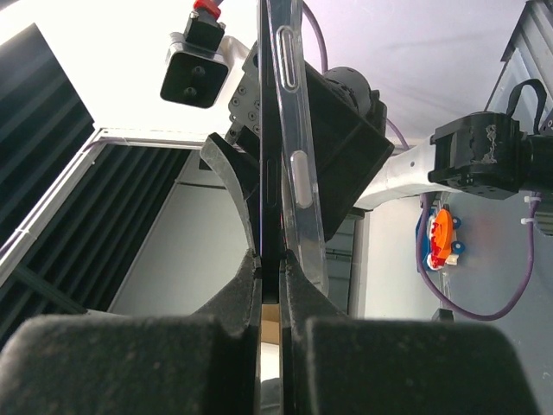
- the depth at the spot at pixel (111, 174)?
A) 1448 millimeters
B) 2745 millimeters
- B
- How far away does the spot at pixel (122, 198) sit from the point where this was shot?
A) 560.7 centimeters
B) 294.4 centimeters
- B
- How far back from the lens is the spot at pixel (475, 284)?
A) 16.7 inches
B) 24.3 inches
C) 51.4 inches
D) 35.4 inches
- B
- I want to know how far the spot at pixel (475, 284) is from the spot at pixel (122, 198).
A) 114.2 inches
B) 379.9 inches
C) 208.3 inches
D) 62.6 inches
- A
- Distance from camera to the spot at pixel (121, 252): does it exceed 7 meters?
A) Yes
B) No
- B
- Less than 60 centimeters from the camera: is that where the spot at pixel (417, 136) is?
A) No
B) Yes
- A
